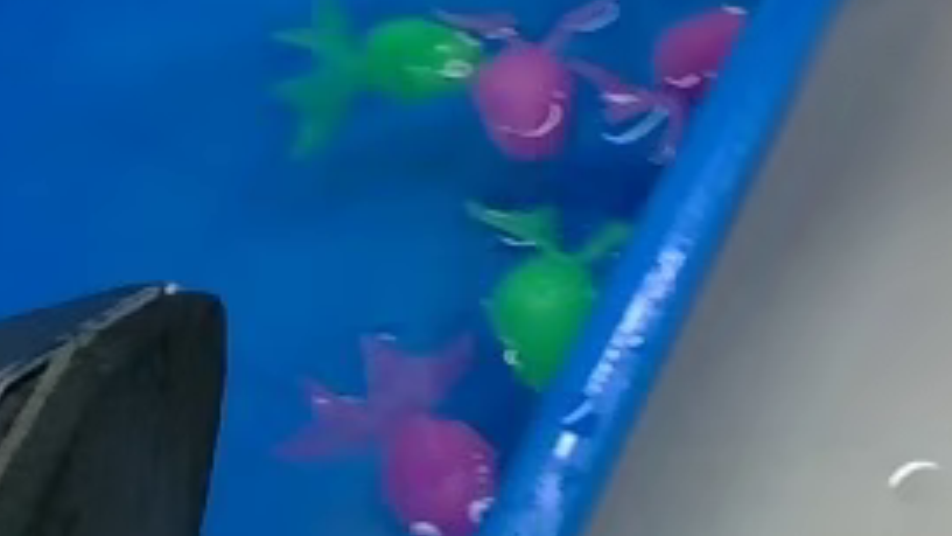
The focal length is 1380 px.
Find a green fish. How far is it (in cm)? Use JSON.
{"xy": [411, 57], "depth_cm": 24.4}
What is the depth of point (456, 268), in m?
0.227
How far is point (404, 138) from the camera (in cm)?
23.9
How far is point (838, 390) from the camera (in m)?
0.226
